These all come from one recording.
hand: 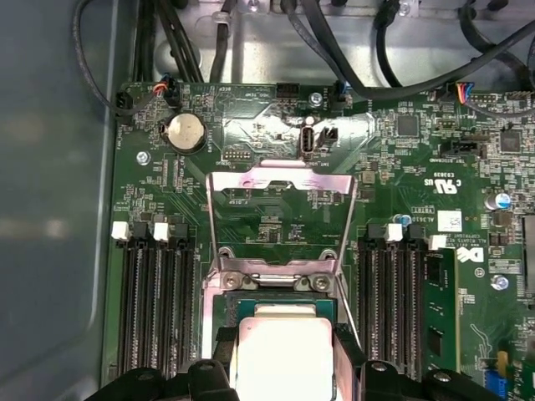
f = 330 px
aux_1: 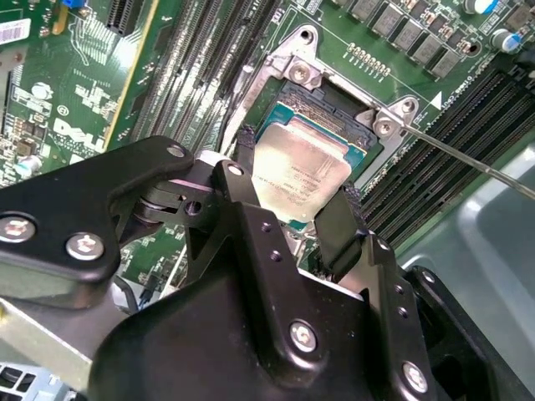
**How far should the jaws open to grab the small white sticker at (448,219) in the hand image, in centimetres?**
1.3 centimetres.

